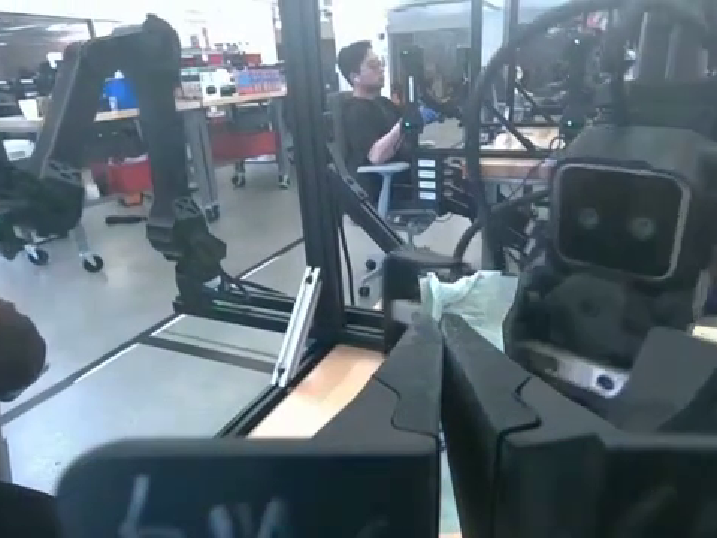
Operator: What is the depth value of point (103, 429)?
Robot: 1.909 m
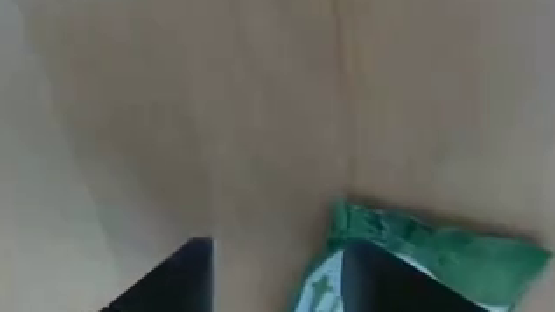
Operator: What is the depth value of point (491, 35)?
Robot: 0.100 m
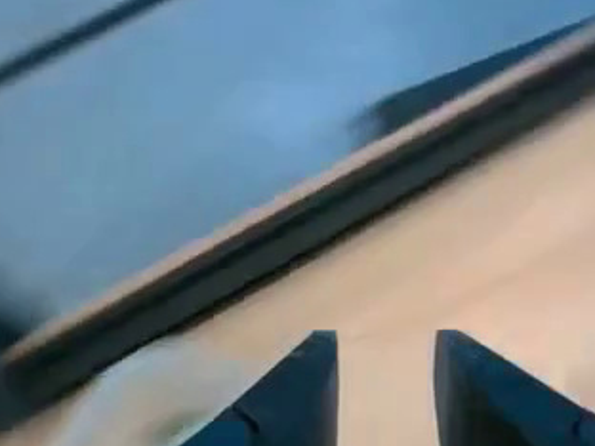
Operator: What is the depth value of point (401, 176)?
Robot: 0.274 m
